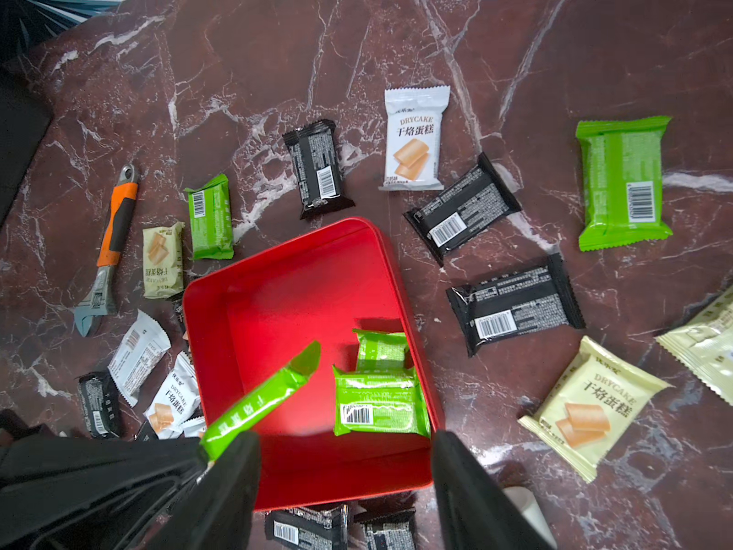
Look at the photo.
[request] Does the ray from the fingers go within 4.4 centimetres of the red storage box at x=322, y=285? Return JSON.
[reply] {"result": false}
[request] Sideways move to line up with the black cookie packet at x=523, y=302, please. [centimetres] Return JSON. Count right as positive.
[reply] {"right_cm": 13.5}
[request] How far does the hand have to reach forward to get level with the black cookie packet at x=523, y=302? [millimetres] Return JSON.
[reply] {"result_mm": 137}
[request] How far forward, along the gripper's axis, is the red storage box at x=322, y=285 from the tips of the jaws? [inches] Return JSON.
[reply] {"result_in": 7.7}
